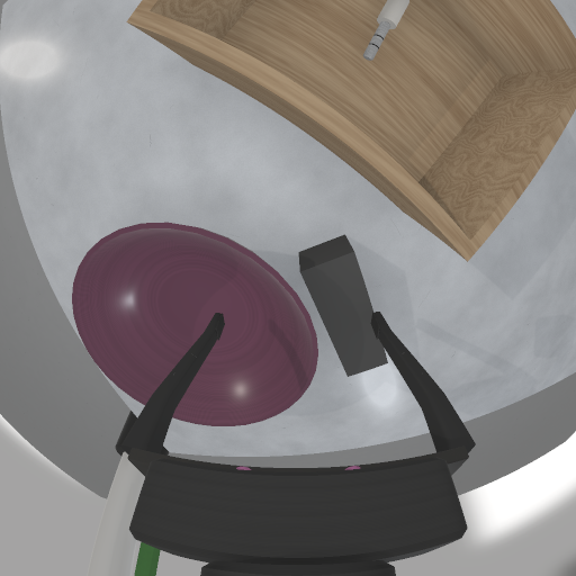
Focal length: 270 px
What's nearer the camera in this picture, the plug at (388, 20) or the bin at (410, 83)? plug
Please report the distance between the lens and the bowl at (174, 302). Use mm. 202
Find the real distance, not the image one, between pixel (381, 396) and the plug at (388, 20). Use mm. 322
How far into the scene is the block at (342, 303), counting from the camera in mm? 170
